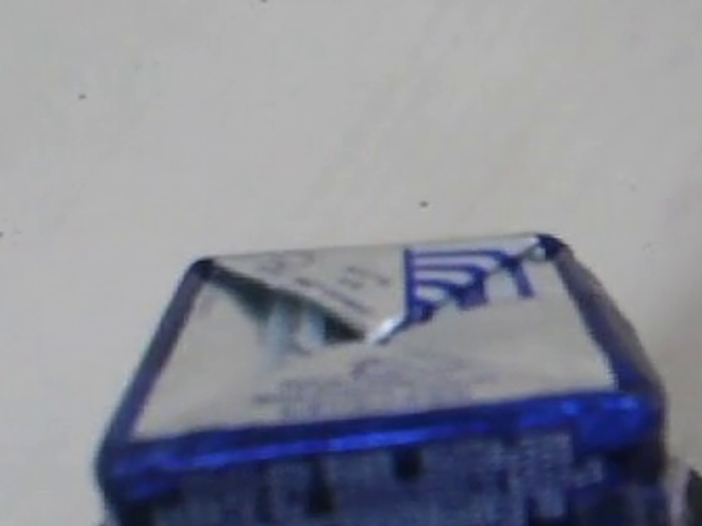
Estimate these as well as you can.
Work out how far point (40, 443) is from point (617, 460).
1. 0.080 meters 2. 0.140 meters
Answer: 2
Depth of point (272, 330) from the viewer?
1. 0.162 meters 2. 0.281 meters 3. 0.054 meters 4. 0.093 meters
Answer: 4
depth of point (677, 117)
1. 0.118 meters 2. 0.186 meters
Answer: 2
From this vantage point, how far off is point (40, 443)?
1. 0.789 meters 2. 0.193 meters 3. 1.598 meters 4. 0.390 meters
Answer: 2
